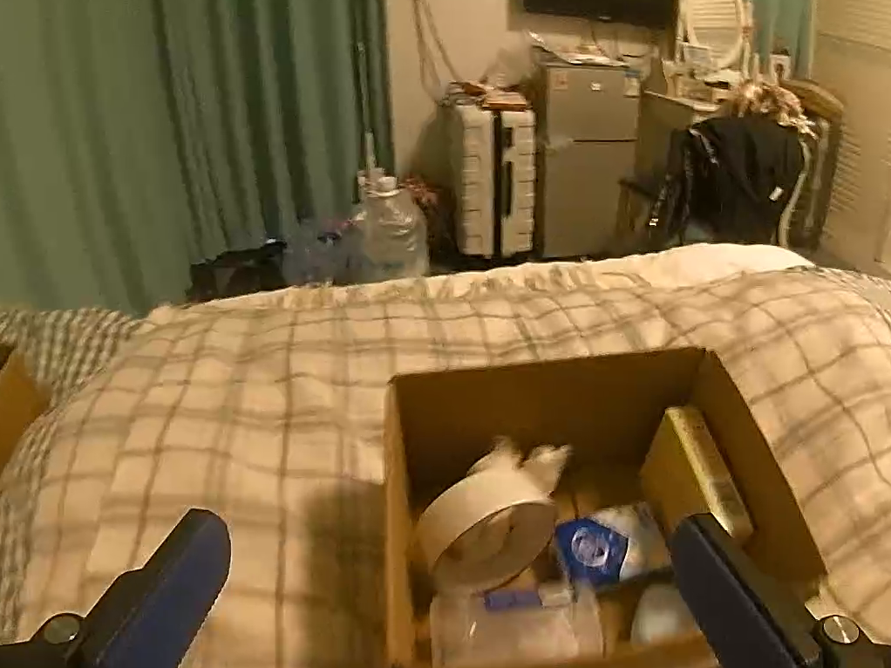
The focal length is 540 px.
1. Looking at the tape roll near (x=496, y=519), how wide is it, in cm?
7.6 centimeters.
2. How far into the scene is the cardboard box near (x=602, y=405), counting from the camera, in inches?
14.1 inches.
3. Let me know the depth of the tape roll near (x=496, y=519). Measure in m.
0.303 meters.
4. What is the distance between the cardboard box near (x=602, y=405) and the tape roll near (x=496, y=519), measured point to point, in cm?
11.3 centimeters.
